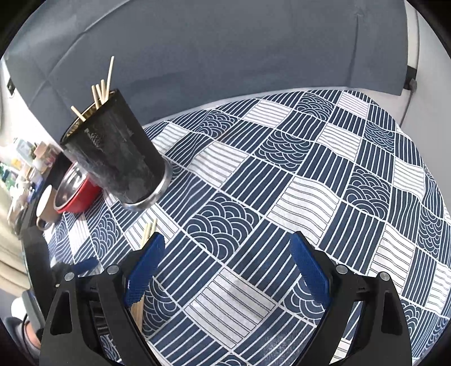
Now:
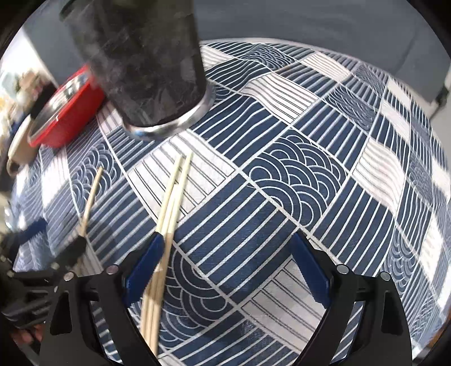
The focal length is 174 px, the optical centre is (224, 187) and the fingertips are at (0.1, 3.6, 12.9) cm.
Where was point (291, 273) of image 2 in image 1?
[212, 289]
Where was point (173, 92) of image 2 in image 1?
[139, 183]
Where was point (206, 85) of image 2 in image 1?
[165, 166]
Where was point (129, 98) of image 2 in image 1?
[115, 191]
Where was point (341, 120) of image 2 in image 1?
[266, 169]
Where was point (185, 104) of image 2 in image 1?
[150, 188]
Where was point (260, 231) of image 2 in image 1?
[192, 264]
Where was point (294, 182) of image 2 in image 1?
[215, 231]
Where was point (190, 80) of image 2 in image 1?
[148, 173]
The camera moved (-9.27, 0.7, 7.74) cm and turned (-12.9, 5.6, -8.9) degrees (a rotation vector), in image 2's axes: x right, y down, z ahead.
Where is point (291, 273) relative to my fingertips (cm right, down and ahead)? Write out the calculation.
Same point in image 1: (212, 289)
Lens distortion: too large to triangulate
Depth by eye ≈ 10.7 cm
Right of the camera ≈ 4.8 cm
Down from the camera ≈ 6.1 cm
From the fingertips = (right, down, depth) − fingertips = (4.8, 6.1, 10.7) − (0.1, 3.6, 12.9) = (4.7, 2.5, -2.2) cm
If I closed now, would that point be between the fingertips? no
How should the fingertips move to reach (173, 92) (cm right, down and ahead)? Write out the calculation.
Same point in image 1: (139, 183)
Lens distortion: too large to triangulate
Depth by eye ≈ 12.6 cm
Right of the camera ≈ -4.3 cm
Down from the camera ≈ -8.1 cm
From the fingertips = (right, down, depth) − fingertips = (-4.3, -8.1, 12.6) − (0.1, 3.6, 12.9) = (-4.4, -11.7, -0.3) cm
If I closed now, would that point be between the fingertips? no
